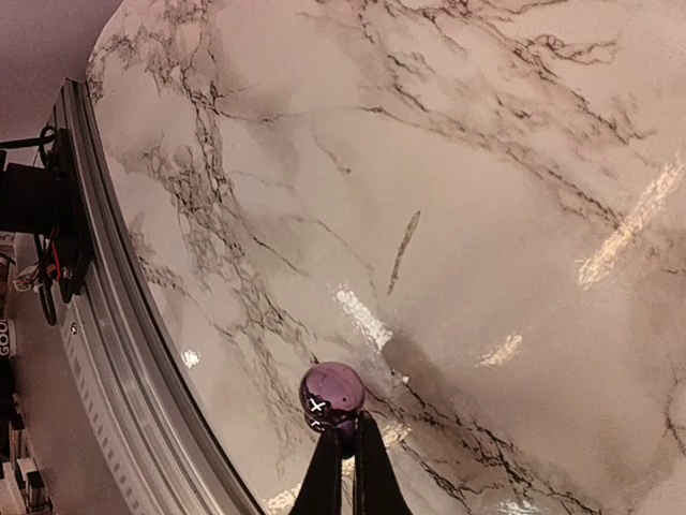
Input: Could you check if the spot at 314,349 is closer to the camera than 300 mm? True or false?
Output: True.
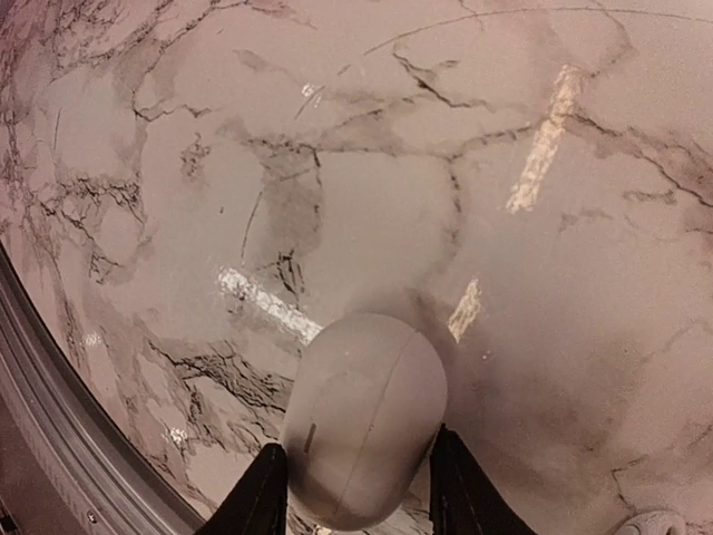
Input: Could you check if the spot at 574,88 is closer to the camera than 200 mm? True or false?
Output: True.
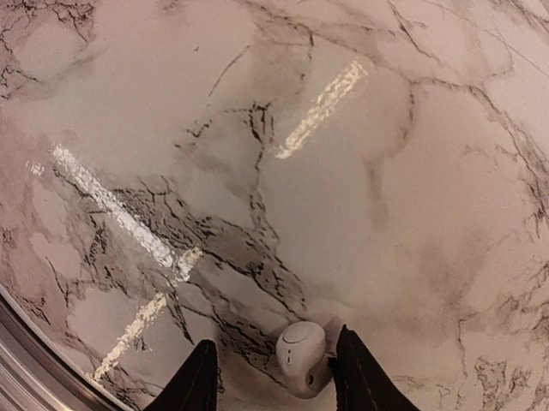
Input: Could you check if the spot at 469,58 is closer to the camera than 40 mm? True or false?
Output: False.
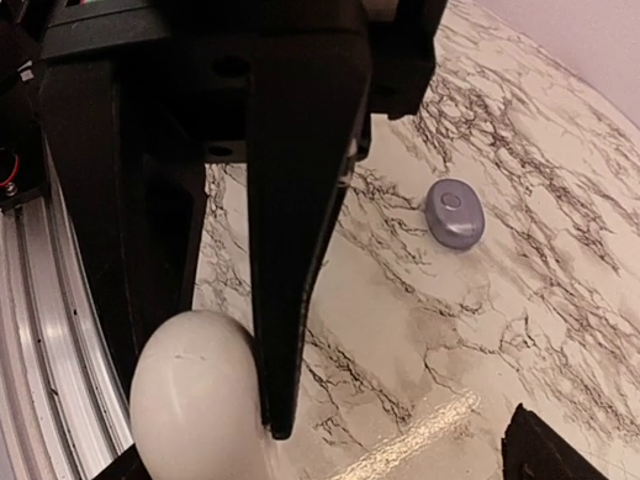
Input: Could you check if the spot at 45,322 is closer to the camera than 500 mm? True or false?
Output: True.
